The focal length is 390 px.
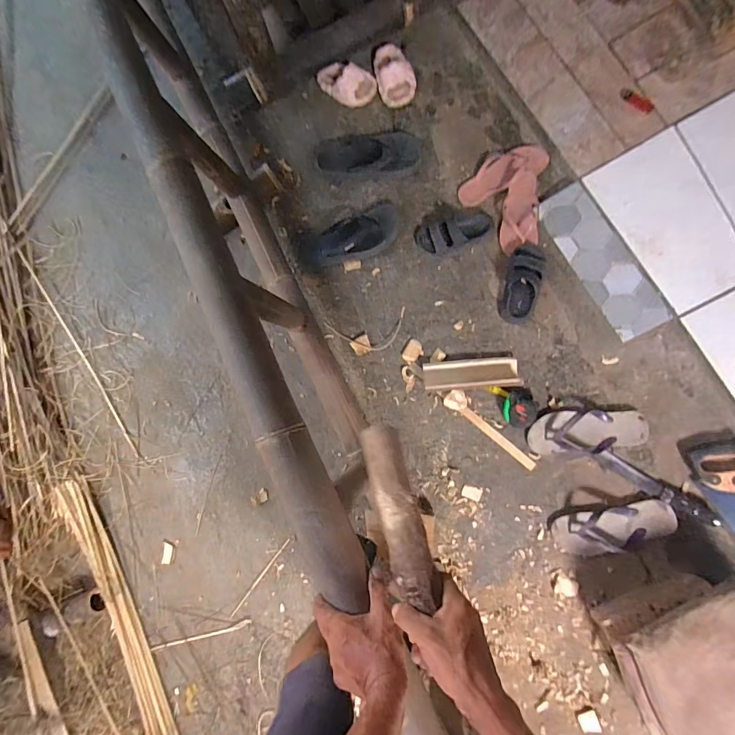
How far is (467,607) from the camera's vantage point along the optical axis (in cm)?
43.5

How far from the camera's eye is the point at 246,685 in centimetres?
98.9

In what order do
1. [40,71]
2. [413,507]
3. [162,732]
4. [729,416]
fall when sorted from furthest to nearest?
[40,71]
[162,732]
[729,416]
[413,507]

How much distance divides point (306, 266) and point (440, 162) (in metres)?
0.452

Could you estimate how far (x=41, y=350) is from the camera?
1.162 metres

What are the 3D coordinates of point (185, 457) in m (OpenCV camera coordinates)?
(-0.520, 0.257, 1.097)

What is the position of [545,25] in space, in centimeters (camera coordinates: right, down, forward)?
(43.9, -84.8, 102.4)

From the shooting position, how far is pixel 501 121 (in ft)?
3.455

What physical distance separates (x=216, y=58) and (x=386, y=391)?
116.1 centimetres

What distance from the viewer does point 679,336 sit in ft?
2.998

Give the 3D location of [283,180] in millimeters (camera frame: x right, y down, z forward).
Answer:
(-238, -526, 1119)

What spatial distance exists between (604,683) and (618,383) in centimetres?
68.2

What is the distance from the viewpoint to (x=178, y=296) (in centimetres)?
113.9

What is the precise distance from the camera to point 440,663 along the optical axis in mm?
399

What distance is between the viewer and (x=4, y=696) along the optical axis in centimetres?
106.5

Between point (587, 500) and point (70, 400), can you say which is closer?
point (587, 500)

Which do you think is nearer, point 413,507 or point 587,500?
point 413,507

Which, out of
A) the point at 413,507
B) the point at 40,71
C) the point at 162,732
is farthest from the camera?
the point at 40,71

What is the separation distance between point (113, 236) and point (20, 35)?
2.437 feet

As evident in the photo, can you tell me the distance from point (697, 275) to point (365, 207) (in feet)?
2.638

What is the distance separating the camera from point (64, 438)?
1123 millimetres

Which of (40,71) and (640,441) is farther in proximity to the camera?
(40,71)

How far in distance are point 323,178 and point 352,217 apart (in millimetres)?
140
